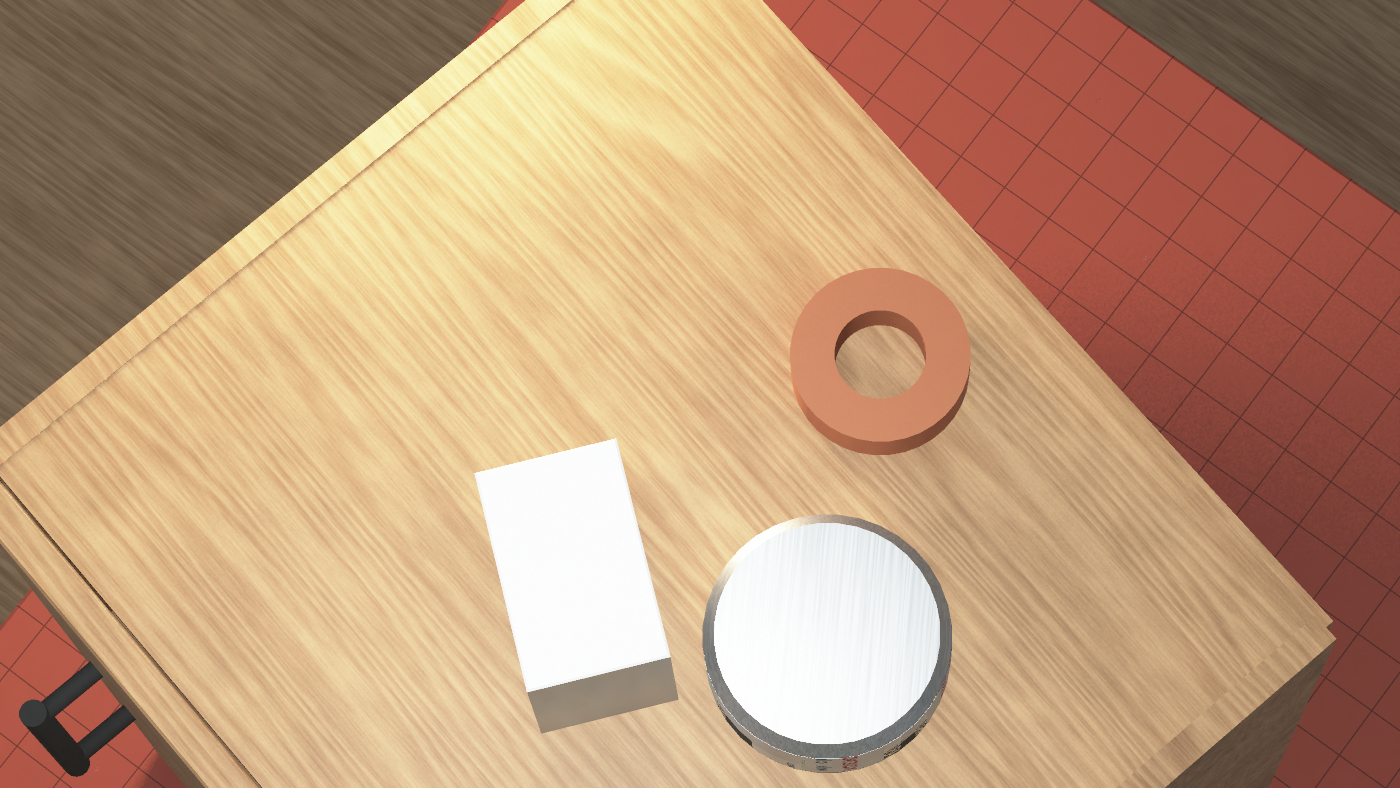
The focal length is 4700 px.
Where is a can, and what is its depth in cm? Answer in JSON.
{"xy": [827, 643], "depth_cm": 159.5}
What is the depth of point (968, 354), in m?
1.637
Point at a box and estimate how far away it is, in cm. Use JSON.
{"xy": [577, 586], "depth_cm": 156.5}
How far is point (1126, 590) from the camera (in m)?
1.632
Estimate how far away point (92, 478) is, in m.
1.655
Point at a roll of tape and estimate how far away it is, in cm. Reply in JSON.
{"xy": [902, 312], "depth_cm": 164.1}
